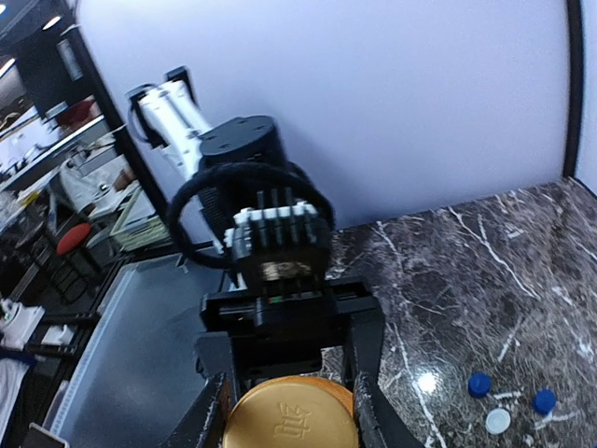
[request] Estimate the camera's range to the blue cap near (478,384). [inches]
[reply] 12.9 in
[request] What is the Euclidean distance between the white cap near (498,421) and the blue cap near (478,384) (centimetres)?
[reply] 5.9 cm
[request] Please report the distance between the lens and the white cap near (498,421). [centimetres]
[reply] 28.0 cm
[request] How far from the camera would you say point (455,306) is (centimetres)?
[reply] 44.5 cm
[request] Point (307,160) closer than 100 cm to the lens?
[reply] yes
